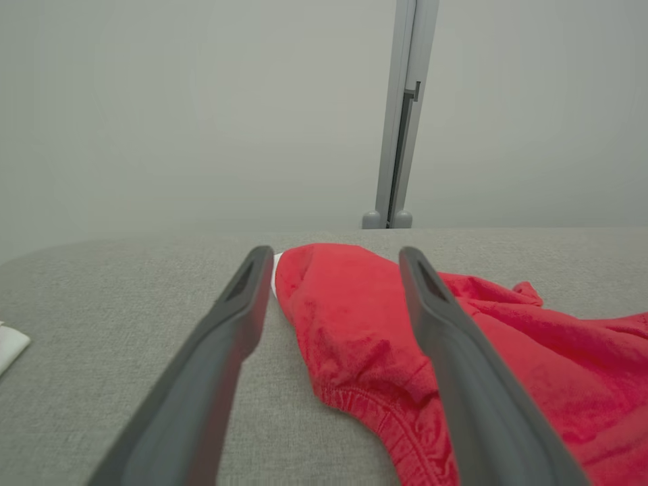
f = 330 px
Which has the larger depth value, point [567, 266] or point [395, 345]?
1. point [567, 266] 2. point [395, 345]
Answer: 1
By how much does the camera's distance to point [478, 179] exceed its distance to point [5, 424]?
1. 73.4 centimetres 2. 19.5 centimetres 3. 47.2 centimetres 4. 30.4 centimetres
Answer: 3
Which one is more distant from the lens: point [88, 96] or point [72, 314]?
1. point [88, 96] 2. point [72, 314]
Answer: 1
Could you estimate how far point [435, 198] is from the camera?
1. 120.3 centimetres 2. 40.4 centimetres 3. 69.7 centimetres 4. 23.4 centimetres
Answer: 3
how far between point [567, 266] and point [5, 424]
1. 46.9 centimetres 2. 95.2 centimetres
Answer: 1
